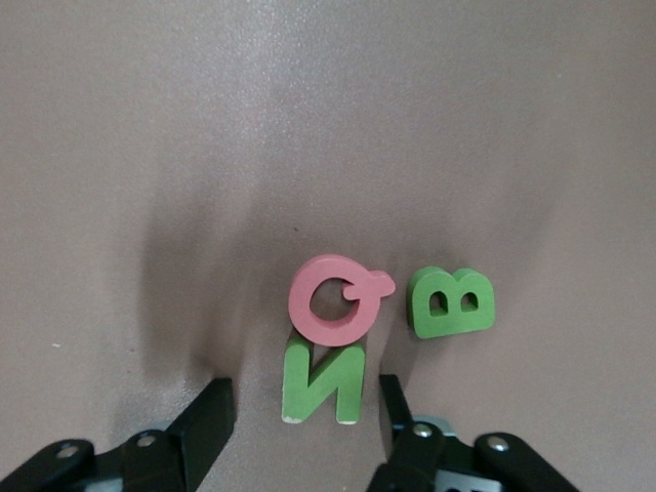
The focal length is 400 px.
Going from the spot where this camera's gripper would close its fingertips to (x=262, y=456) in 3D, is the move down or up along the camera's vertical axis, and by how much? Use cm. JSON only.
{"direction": "down", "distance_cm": 2.4}

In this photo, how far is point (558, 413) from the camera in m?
0.167

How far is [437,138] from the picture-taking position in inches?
5.66

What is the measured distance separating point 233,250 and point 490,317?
98mm

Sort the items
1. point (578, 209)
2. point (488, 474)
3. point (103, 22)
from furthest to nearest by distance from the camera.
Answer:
point (578, 209)
point (103, 22)
point (488, 474)

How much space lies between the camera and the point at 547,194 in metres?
0.151

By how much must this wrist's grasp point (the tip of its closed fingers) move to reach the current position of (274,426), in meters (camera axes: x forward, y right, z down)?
(-0.008, -0.011, 0.011)

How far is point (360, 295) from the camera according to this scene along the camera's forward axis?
14.1 cm

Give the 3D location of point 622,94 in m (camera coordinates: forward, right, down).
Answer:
(0.148, 0.110, -0.057)

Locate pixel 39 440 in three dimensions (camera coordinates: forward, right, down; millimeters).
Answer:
(148, -109, 72)

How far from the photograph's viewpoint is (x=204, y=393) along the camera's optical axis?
14.1 centimetres

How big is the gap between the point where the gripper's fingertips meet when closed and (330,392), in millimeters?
21

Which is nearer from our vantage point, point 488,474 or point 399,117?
point 488,474

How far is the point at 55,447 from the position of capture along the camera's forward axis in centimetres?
10.6

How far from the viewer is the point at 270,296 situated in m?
0.147

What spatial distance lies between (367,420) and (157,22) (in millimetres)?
164

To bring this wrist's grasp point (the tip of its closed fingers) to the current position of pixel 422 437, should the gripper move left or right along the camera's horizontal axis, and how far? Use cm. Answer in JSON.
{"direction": "right", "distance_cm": 3.6}

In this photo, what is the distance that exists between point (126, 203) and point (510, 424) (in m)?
0.175

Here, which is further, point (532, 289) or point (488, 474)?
point (532, 289)

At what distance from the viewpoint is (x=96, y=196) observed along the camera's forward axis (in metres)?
0.136

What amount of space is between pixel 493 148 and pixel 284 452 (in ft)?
0.470

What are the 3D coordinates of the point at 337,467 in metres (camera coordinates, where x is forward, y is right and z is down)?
(0.162, 0.003, 0.090)

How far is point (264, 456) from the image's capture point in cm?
15.8

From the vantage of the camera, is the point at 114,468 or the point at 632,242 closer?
the point at 114,468

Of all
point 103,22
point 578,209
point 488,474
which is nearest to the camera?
point 488,474

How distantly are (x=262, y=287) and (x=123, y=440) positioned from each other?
80 millimetres

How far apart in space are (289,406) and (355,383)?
0.084 ft
